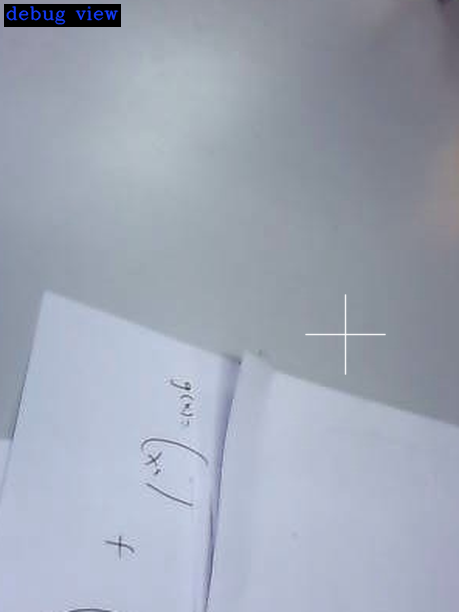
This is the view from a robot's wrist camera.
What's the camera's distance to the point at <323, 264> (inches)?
It's about 10.1 inches away.
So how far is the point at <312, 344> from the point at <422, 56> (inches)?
About 7.0 inches, straight-line.
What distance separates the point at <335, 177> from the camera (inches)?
That's 10.9 inches.
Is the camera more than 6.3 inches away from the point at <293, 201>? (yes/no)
Yes
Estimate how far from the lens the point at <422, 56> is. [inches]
That's 13.6 inches.
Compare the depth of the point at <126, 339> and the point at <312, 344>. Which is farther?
Looks like the point at <312, 344>.
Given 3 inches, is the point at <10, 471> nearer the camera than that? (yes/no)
No
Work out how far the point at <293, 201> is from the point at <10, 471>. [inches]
Around 5.6 inches, point to point.
